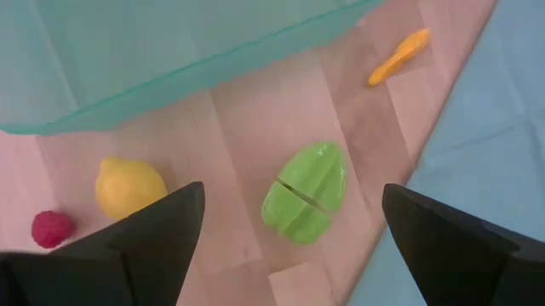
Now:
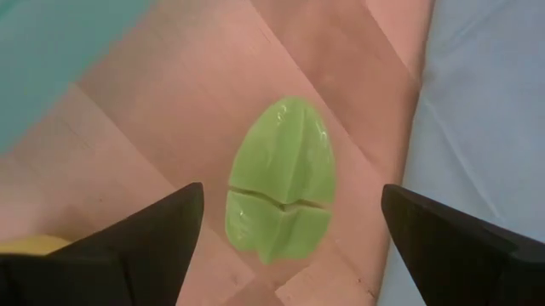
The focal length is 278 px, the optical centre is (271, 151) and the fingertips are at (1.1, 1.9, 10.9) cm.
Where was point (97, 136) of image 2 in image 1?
[205, 123]
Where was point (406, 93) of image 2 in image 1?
[404, 171]
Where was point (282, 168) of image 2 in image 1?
[313, 179]
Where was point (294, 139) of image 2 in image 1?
[324, 166]
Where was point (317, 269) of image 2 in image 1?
[305, 270]
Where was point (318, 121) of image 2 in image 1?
[342, 163]
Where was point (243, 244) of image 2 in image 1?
[272, 218]
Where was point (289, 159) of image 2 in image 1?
[318, 176]
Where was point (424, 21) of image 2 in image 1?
[428, 132]
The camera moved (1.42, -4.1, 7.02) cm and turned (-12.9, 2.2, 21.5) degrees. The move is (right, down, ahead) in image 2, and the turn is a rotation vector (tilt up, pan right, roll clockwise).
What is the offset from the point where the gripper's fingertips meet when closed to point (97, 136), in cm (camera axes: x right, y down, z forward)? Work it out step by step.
Match in image 1: (205, 123)
Lens distortion: small
With the camera's turn undone = (205, 123) rotated by (12.9, -2.2, -21.5) degrees = (173, 88)
Disparity in x = 173 − 97 = 76 px
Pixels from centre = 173 − 271 = -98 px
Depth = (focal length × move right − pixels from centre × move ahead) / disparity = (278 × 1.42 − (-98) × 7.02) / 76 = (394.76 − (-687.96)) / 76 = 1082.72 / 76 = 14.2 cm
Right of the camera = (x − centre x) × depth / focal length = (97 − 271) × 14.2 / 278 = -8.9 cm
Down from the camera = (y − centre y) × depth / focal length = (136 − 151) × 14.2 / 278 = -0.8 cm
Offset = (right, down, depth) − fingertips = (-8.9, -0.8, 14.2) − (1.1, 1.9, 10.9) = (-10.0, -2.7, 3.3) cm
Is that point where the fingertips would close? no
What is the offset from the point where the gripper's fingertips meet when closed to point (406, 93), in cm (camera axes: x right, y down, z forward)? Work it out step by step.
Match in image 1: (404, 171)
Lens distortion: small
With the camera's turn undone = (404, 171) rotated by (12.9, -2.2, -21.5) degrees = (381, 61)
Disparity in y = 61 − 93 = -32 px
Pixels from centre = 61 − 151 = -90 px
Depth = (focal length × move down − pixels from centre × move ahead) / disparity = (278 × (-4.1) − (-90) × 7.02) / (-32) = (-1139.8 − (-631.8)) / (-32) = -508 / (-32) = 15.9 cm
Right of the camera = (x − centre x) × depth / focal length = (406 − 271) × 15.9 / 278 = 7.7 cm
Down from the camera = (y − centre y) × depth / focal length = (93 − 151) × 15.9 / 278 = -3.3 cm
Offset = (right, down, depth) − fingertips = (7.7, -3.3, 15.9) − (1.1, 1.9, 10.9) = (6.6, -5.2, 5.0) cm
Is that point where the fingertips would close? no
